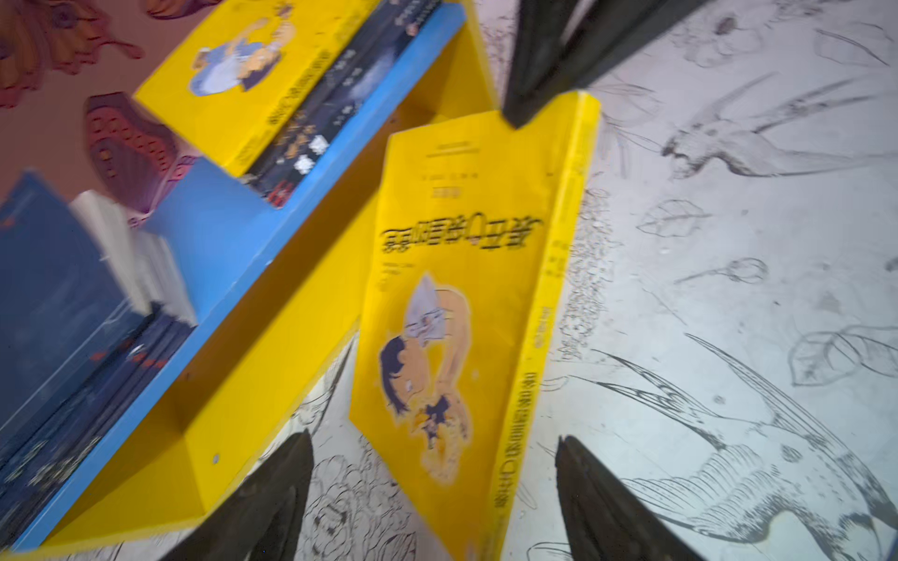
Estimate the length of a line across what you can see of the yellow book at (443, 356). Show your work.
True size ≈ 21.1 cm
Opposite edges: (411, 501), (498, 111)
Size in pixels = √((498 − 411)² + (501 − 111)²) = 400 px
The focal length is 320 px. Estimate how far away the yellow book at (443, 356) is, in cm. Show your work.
Distance = focal length × true size ÷ size in pixels = 320 × 21.1 ÷ 400 = 16.9 cm
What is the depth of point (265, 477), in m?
0.075
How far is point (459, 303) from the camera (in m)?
0.175
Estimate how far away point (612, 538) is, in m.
0.067
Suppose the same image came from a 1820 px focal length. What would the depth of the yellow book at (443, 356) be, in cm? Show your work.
Distance = focal length × true size ÷ size in pixels = 1820 × 21.1 ÷ 400 = 96.0 cm
